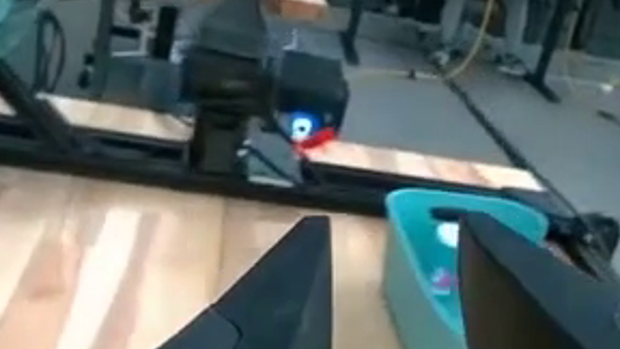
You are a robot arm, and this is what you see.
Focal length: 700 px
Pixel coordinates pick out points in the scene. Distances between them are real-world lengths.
Q1. Determine the distance from the spot at pixel column 97, row 341 to the spot at pixel column 181, row 339.
A1. 16.7 inches

Q2. camera to the spot at pixel column 97, row 341 distance pls
A2. 18.3 inches

Q3. Report the depth value at the spot at pixel column 181, row 339.
A3. 2.8 inches

Q4. From the camera, how far is the spot at pixel column 373, row 309?
A4. 21.7 inches

Q5. What's the front-to-back distance from the spot at pixel column 149, row 126 to the spot at pixel column 377, row 98, relative to the camera?
A5. 114.4 inches

